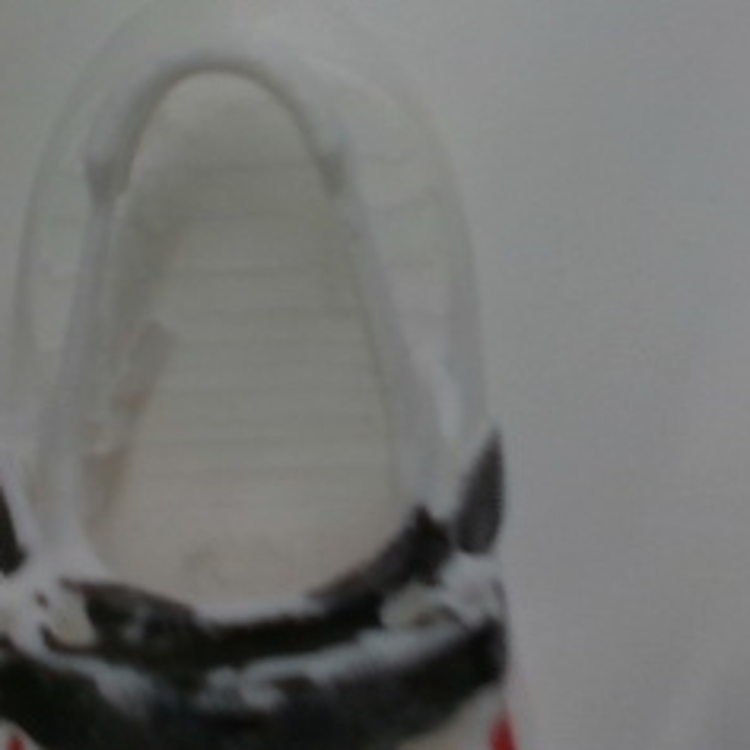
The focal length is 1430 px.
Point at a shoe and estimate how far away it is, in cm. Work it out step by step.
Location: (233, 414)
Opposite edges: (1, 393), (480, 377)
Size in pixels = √((480 - 1)² + (393 - 377)²) = 479 px
Real size ≈ 5.4 cm
Distance = focal length × real size / size in pixels = 1430 × 5.4 / 479 = 16.1 cm
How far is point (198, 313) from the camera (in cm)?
16.2
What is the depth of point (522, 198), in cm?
15.9
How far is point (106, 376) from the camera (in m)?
0.163
